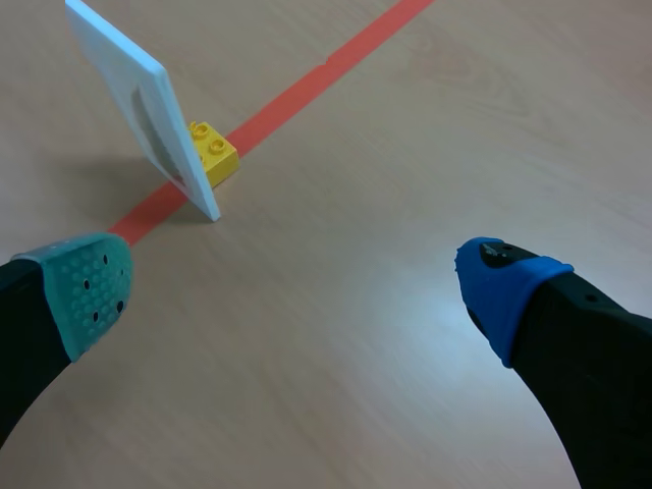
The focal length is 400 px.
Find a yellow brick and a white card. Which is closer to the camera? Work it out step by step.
Yellow brick: at (218, 155), depth ≈ 24.1 cm
White card: at (139, 84), depth ≈ 16.1 cm
Comparison: 16.1 < 24.1
Closer: white card
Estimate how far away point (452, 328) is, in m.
0.226
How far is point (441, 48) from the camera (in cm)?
30.6
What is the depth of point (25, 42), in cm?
29.8
